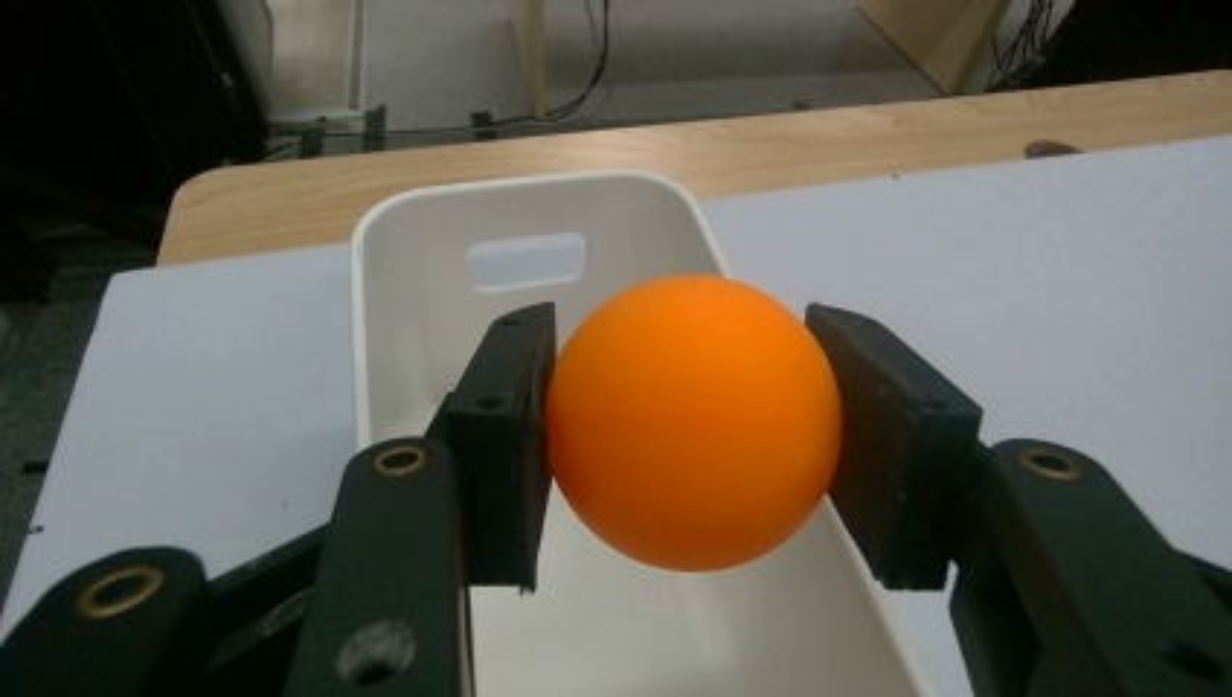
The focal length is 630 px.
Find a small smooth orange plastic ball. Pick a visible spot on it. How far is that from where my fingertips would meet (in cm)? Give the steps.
Where the fingertips would meet: at (673, 384), depth ≈ 11.2 cm
Small smooth orange plastic ball: at (695, 410), depth ≈ 7.9 cm
Ahead = object depth - fingertip depth = 7.9 - 11.2 = -3.3 cm
Right of the fingertips ≈ 0.0 cm
Down from the fingertips ≈ 0.1 cm
Distance = √(ahead² + right² + down²) = √((-3.3)² + 0.0² + 0.1²) = 3.3 cm
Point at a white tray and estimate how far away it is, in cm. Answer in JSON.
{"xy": [623, 646], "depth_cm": 20.1}
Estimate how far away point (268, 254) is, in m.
0.303
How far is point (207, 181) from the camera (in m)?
0.366
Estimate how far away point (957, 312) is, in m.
0.302
